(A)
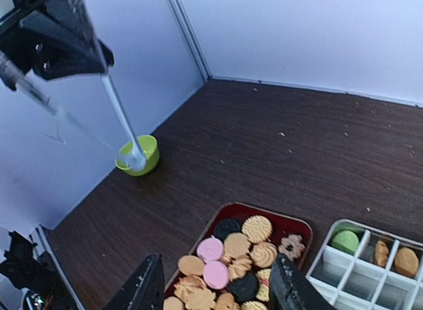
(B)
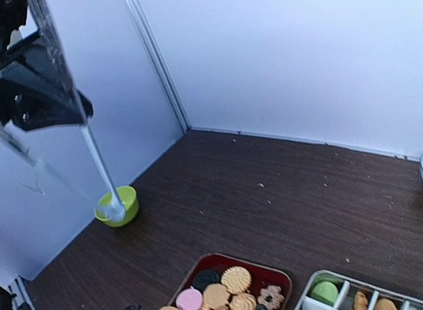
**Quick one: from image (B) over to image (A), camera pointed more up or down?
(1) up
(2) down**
(2) down

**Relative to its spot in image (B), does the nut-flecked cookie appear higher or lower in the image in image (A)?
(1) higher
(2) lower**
(1) higher

